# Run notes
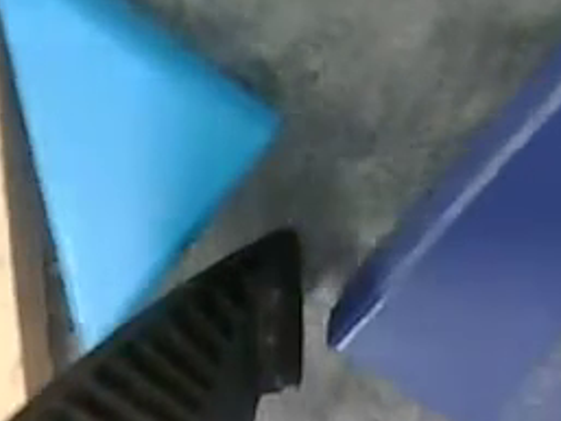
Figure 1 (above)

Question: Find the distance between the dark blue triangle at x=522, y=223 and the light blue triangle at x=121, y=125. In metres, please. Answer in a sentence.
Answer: That's roughly 0.045 metres.

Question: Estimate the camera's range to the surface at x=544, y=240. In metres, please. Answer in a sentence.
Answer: It's 0.109 metres away.

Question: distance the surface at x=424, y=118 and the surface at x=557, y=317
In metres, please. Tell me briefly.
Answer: Looks like 0.027 metres.

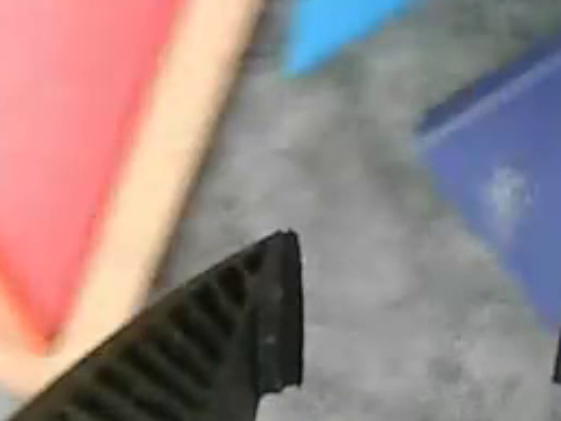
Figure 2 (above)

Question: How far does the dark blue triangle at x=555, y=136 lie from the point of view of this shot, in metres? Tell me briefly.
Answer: Roughly 0.153 metres.

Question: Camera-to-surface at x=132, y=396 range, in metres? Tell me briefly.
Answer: Looks like 0.100 metres.

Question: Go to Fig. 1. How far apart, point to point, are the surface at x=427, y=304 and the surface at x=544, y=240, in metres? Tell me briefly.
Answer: Somewhere around 0.016 metres.

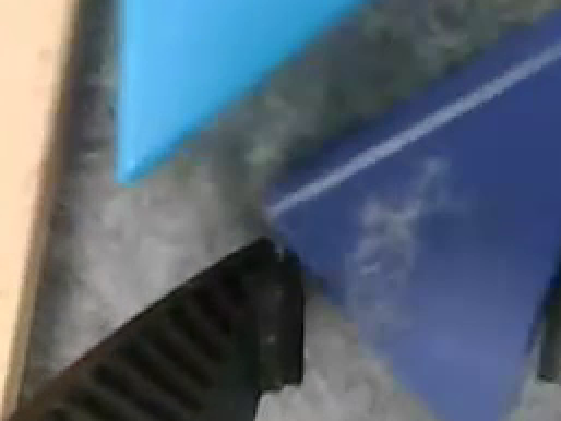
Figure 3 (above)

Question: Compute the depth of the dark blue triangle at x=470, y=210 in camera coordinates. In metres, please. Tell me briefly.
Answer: About 0.108 metres.

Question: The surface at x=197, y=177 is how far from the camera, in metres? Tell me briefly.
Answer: About 0.119 metres from the camera.

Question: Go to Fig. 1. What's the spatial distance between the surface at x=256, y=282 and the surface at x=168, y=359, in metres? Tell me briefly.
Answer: Straight line: 0.014 metres.

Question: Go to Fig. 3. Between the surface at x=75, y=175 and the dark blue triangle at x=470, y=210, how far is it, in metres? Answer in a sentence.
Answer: I'd say 0.047 metres.

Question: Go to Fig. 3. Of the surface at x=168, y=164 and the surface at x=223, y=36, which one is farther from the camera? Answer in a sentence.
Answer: I'd go with the surface at x=168, y=164.

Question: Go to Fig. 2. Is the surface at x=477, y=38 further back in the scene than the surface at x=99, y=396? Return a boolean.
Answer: true

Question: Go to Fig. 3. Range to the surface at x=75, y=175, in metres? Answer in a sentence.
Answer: The depth is 0.121 metres.

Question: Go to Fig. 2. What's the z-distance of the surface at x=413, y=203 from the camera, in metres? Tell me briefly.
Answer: Close to 0.169 metres.

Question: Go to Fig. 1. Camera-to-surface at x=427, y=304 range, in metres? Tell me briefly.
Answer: About 0.115 metres from the camera.

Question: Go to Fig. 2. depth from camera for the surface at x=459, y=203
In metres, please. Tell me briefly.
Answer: 0.161 metres.

